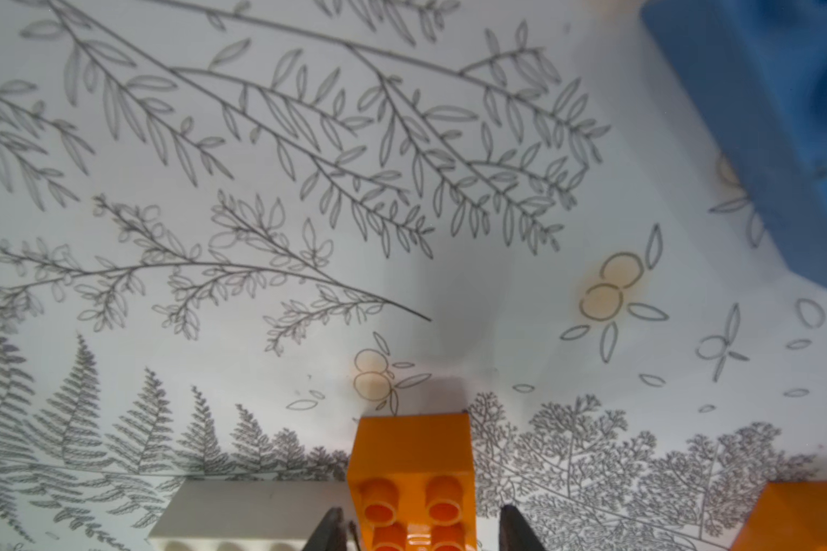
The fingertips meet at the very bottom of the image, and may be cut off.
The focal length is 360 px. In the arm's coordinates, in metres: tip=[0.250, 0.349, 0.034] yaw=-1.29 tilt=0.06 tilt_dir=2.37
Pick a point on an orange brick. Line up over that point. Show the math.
Orange brick: at (410, 471)
Where the gripper would land: (419, 524)
Error right in the image ≈ -0.003 m
Error up in the image ≈ 0.016 m
Image right, in the arm's axes = (cos(yaw), sin(yaw)) = (cos(-1.29), sin(-1.29)) = (0.277, -0.961)
Image up, in the arm's axes = (-sin(yaw), cos(yaw)) = (0.961, 0.277)
Move = error right * image right + error up * image up = -0.003 * (0.277, -0.961) + 0.016 * (0.961, 0.277) = (0.015, 0.007) m
Goal = tip + move = (0.250, 0.349) + (0.015, 0.007) = (0.265, 0.356) m
Distance to move = sqrt(0.015^2 + 0.007^2) = 0.017 m
Lined up to begin with (within 0.02 m)? 0.017 < 0.02, so yes
